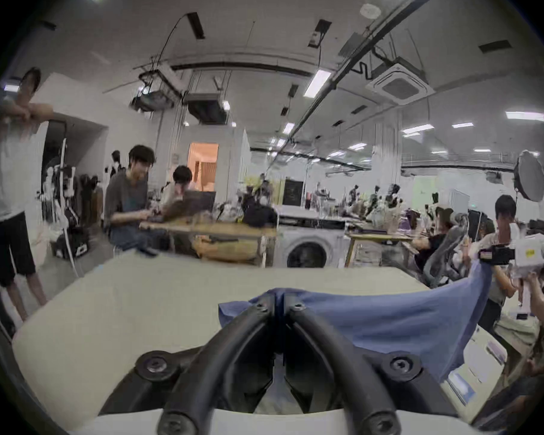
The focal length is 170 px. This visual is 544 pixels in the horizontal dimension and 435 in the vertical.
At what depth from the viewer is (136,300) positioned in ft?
1.624

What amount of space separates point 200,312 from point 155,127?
6.378 metres

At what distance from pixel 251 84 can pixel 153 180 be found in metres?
5.136

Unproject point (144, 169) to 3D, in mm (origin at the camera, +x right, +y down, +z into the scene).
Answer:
(-1047, -395, 1116)

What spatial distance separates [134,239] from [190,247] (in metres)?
0.590

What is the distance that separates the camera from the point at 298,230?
4.317 ft

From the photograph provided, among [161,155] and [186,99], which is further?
[161,155]

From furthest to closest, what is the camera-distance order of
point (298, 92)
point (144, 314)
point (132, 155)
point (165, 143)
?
1. point (298, 92)
2. point (165, 143)
3. point (132, 155)
4. point (144, 314)

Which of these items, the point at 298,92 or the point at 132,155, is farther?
the point at 298,92

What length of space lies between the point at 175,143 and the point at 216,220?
5.444m

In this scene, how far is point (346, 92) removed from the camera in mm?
5028

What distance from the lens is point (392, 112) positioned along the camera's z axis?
4.925 metres

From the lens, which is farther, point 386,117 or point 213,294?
point 386,117

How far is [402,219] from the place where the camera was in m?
1.750

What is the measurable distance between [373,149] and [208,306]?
748.0 cm

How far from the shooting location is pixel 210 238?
1808 mm

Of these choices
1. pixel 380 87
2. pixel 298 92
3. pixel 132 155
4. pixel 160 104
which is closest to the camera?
pixel 132 155

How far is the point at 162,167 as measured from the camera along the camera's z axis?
4.832 m

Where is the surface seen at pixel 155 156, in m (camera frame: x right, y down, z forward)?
(-3.932, -2.075, 4.672)

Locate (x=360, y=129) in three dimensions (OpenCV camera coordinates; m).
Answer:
(3.946, -3.974, 6.375)

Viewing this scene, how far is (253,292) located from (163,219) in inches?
32.09

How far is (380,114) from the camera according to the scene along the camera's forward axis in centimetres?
461.4

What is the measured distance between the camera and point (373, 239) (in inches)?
54.29
